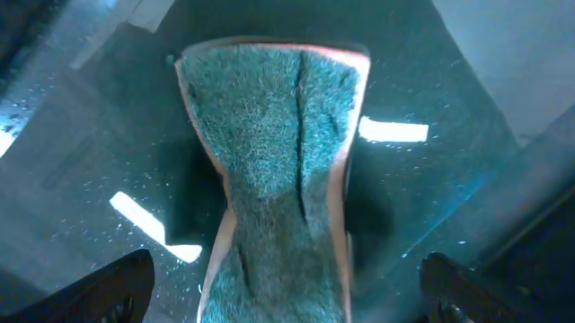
Prompt: The sponge seen at [278, 161]: lateral and vertical shift needed to align the TCP?
Response: Left by 0.2 centimeters; up by 3.6 centimeters

Prompt: please estimate depth for the sponge seen at [278, 161]
Response: Around 8.4 centimeters

